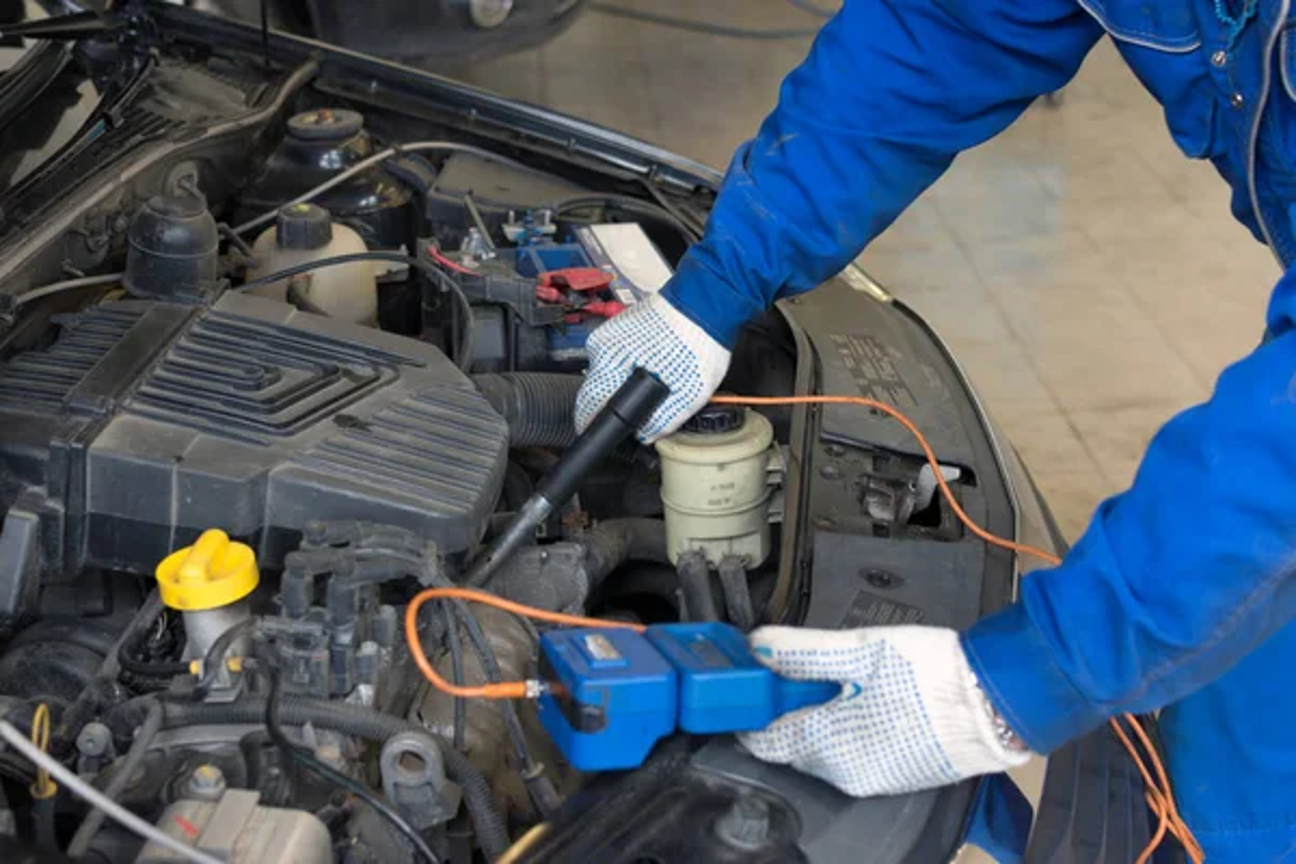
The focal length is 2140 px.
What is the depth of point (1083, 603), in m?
1.288
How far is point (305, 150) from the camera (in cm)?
206.1
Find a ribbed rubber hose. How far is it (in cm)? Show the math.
Pixel: (534, 407)
Opposite edges: (474, 376), (575, 426)
Size in the image = √((575 - 474)² + (426 - 376)²) = 113 px
Actual size ≈ 8.9 cm
Depth = focal length × actual size / size in the image = 2140 × 8.9 / 113 = 168.5 cm
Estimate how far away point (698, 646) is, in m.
1.306
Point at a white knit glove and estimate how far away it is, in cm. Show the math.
Pixel: (882, 711)
Opposite edges: (752, 649), (1029, 752)
Size in the image = √((1029 - 752)² + (752 - 649)²) = 296 px
Actual size ≈ 18.1 cm
Depth = focal length × actual size / size in the image = 2140 × 18.1 / 296 = 130.9 cm
